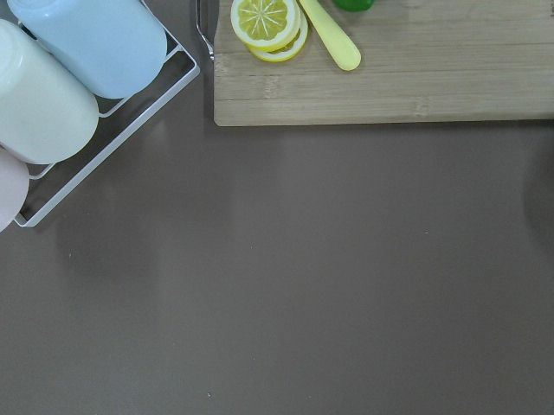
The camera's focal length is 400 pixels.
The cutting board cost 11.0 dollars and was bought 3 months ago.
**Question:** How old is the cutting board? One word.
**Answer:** Unknown

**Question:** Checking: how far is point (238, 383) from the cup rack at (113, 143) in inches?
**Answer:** 9.8 in.

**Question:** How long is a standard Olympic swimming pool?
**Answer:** A standard Olympic swimming pool is 50 metres long.

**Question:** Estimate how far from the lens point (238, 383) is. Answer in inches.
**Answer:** 14.5 in.

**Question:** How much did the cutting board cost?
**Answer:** The cutting board cost 11.0 dollars.

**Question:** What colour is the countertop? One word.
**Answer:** Grey

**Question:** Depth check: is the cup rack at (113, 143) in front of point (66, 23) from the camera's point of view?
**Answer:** No.

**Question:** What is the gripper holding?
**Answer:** No gripper is visible in the photo, and nothing is seen being held.

